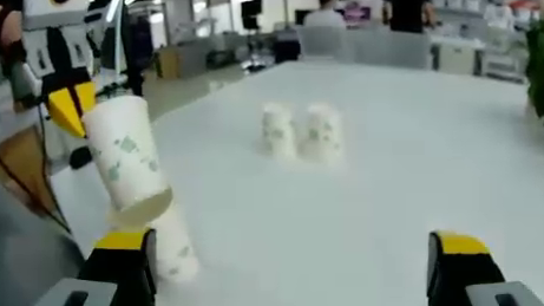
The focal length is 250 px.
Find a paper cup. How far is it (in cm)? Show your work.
Location: (279, 125)
Edge pixels: (276, 104), (280, 157)
Span in the image = √((280 - 276)² + (157 - 104)²) = 53 px
True span ≈ 9.0 cm
Depth = focal length × true span / span in the image = 250 × 9.0 / 53 = 42.5 cm
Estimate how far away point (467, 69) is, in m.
2.166
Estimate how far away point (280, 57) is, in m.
4.560
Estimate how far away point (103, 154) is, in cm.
15.5
